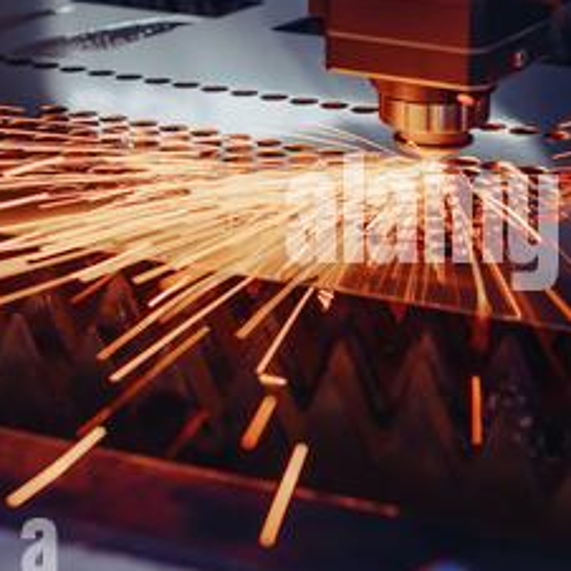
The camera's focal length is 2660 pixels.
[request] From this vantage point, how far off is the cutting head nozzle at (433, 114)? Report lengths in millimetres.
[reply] 1042 mm
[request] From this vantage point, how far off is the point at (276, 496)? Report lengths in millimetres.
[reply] 910 mm
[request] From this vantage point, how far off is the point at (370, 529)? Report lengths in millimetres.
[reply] 894 mm
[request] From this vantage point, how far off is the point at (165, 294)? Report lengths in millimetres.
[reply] 1000 mm
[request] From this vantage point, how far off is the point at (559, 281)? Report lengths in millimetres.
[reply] 997 mm
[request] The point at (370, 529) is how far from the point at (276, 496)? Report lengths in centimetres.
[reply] 3.8 cm
